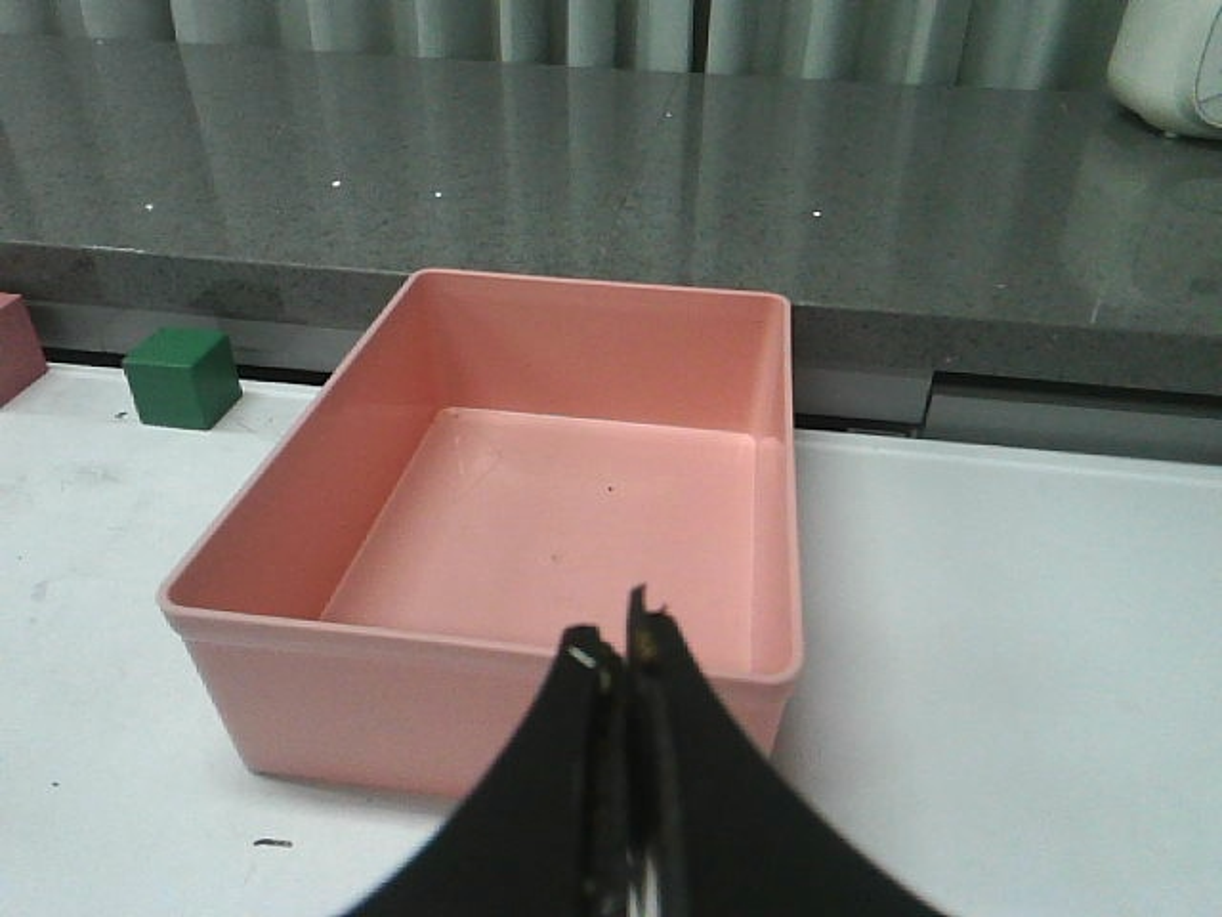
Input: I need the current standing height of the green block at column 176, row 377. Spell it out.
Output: Five centimetres
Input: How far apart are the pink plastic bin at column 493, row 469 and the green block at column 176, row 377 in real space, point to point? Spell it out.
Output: Twenty-one centimetres
